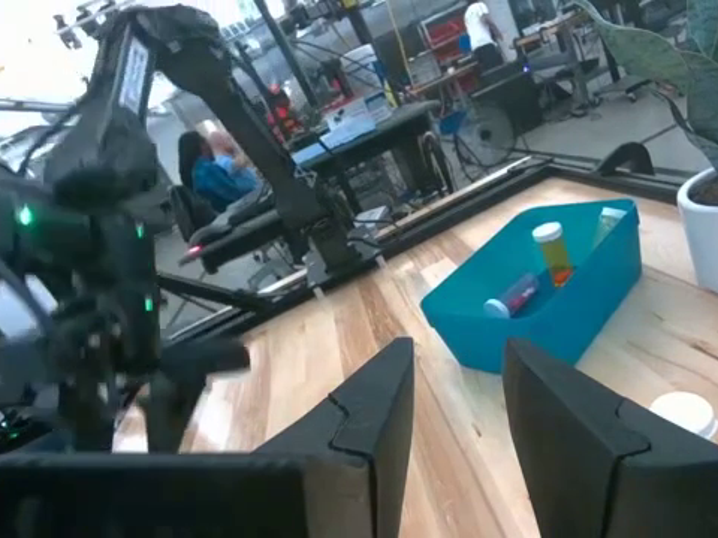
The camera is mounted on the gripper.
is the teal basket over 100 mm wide Yes
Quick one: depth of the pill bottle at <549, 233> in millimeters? 431
